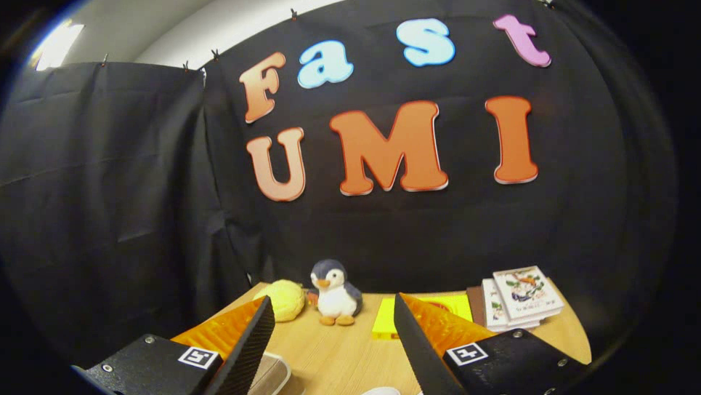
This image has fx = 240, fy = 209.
Depth of the plush penguin near x=335, y=292 from the viewer in centimeters? ~60.1 centimeters
Could you check which is nearer to the camera, the spot at pixel x=144, y=183 or the pale wooden tabletop near x=340, y=365? The pale wooden tabletop near x=340, y=365
Verify: the spot at pixel x=220, y=180 has smaller depth from the camera than the spot at pixel x=331, y=136. Return a boolean. False
